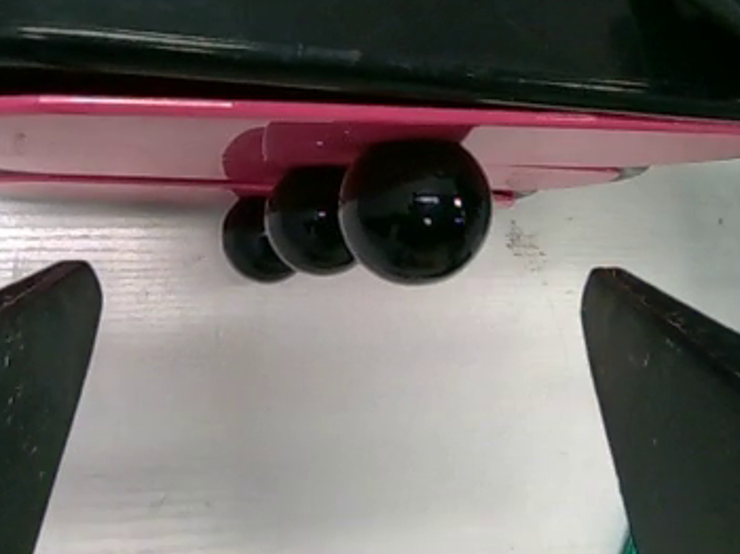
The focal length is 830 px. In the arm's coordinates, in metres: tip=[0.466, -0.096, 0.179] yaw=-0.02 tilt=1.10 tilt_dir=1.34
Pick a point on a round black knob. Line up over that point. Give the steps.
Round black knob: at (413, 195)
Spot straight below the gripper: (183, 309)
Error right in the picture ≈ 0.014 m
Error up in the picture ≈ 0.017 m
Picture right, in the arm's axes = (cos(yaw), sin(yaw)) = (cos(-0.02), sin(-0.02)) = (1.000, -0.020)
Picture up, in the arm's axes = (-sin(yaw), cos(yaw)) = (0.020, 1.000)
Move = error right · picture right + error up · picture up = 0.014 · (1.000, -0.020) + 0.017 · (0.020, 1.000) = (0.014, 0.017) m
New position = tip + move = (0.466, -0.096) + (0.014, 0.017) = (0.480, -0.079) m
Length of the move = √(0.014² + 0.017²) = 0.022 m
Lined up to begin with (within 0.02 m)? 0.022 ≥ 0.02, so no
